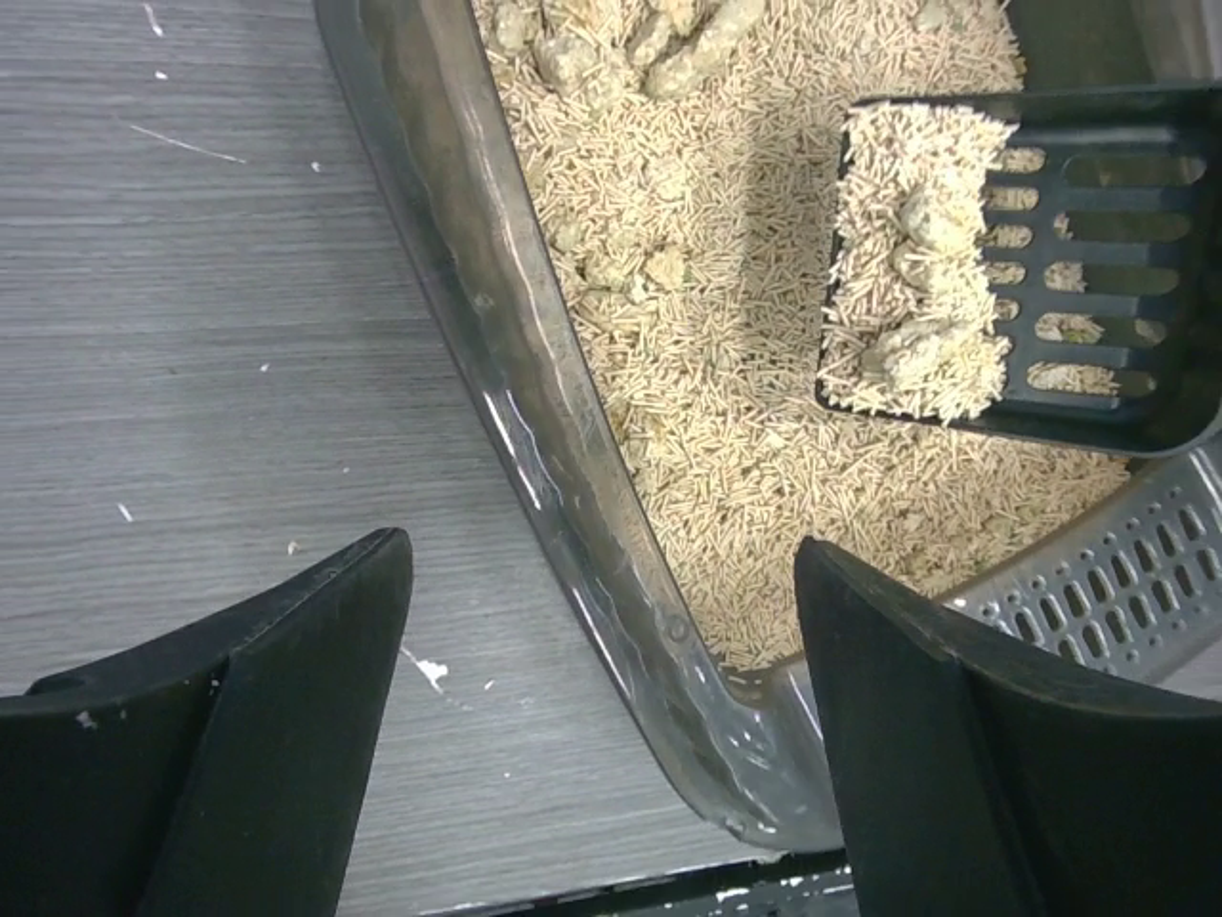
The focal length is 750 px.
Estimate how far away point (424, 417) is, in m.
0.28
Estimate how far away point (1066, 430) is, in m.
0.23
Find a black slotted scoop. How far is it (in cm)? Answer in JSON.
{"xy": [1131, 170], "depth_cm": 22.9}
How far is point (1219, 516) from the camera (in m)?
0.25
